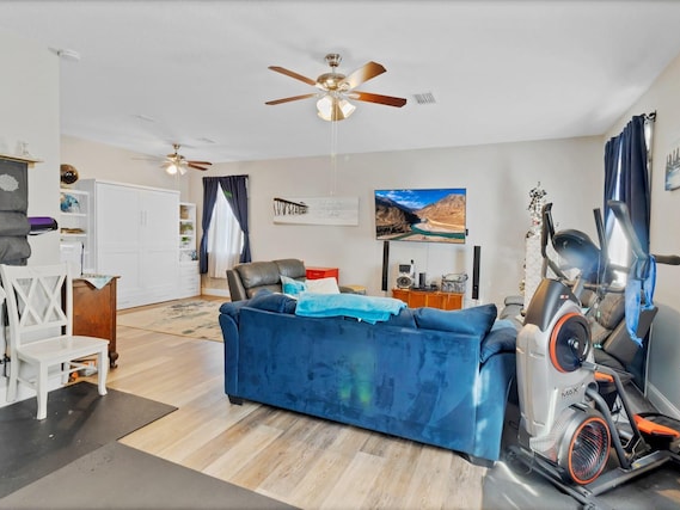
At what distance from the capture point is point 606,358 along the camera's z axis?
2892mm

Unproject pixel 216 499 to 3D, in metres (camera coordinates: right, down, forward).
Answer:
(-0.59, 1.18, 1.84)

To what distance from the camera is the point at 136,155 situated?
6635 mm

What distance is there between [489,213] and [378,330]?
3.80m

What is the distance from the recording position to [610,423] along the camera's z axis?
1.95m

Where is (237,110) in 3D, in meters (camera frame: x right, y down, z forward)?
(-1.15, -1.62, 4.27)

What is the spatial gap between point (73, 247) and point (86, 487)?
4546mm

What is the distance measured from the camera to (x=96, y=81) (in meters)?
3.57

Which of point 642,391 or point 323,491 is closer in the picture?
point 323,491

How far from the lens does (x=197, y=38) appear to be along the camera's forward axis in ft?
9.02

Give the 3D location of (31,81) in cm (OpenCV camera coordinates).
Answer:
(-235, -132, 293)

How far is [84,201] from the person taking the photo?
224 inches

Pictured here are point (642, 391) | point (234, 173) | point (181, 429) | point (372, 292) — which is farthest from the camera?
point (234, 173)

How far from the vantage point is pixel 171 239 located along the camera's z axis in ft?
22.5

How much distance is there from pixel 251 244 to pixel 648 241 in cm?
594

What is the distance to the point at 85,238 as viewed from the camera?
5.67 metres

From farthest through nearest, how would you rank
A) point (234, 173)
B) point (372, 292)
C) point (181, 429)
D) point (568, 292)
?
1. point (234, 173)
2. point (372, 292)
3. point (181, 429)
4. point (568, 292)

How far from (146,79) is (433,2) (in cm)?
261

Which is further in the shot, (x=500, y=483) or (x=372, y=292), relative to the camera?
(x=372, y=292)

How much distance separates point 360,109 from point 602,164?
3235 millimetres

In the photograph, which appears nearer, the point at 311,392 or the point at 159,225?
the point at 311,392

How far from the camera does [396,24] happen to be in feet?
8.21

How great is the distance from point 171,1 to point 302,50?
93 cm
